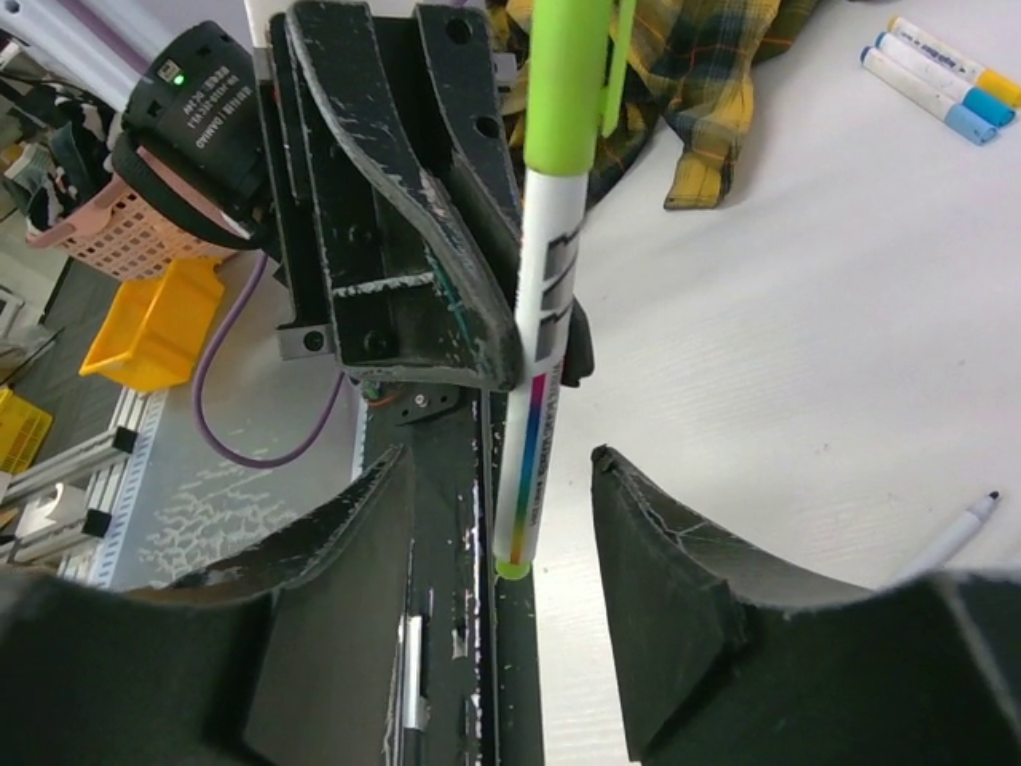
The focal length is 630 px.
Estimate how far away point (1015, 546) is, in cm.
28.1
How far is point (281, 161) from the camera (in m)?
0.182
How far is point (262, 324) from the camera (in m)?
0.734
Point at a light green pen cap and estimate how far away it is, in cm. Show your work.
Position in the image: (568, 96)
Edges: (529, 83), (621, 90)
Span in the image = √((621 − 529)² + (90 − 83)²) = 92 px
Physical span ≈ 1.4 cm
Depth = focal length × physical span / span in the image = 630 × 1.4 / 92 = 9.6 cm
